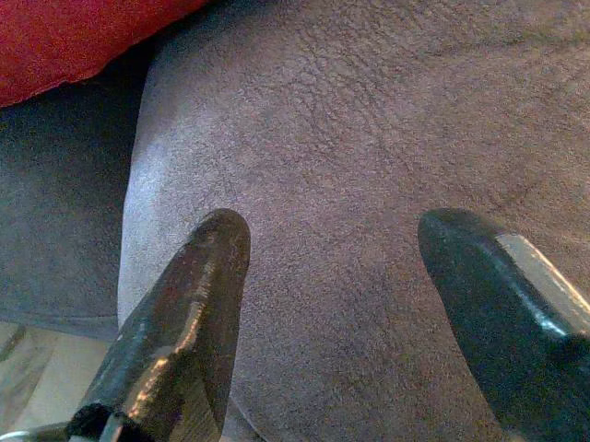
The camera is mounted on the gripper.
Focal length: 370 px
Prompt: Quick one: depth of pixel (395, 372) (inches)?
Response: ~4.5 in.

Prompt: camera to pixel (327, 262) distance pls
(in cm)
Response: ~12.8 cm.

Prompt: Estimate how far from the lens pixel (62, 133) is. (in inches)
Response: ~10.7 in.

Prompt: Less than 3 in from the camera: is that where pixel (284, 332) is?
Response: No.

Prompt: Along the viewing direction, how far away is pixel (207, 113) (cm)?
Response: ~16.3 cm.

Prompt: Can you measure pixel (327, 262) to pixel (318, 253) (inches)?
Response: ~0.2 in.

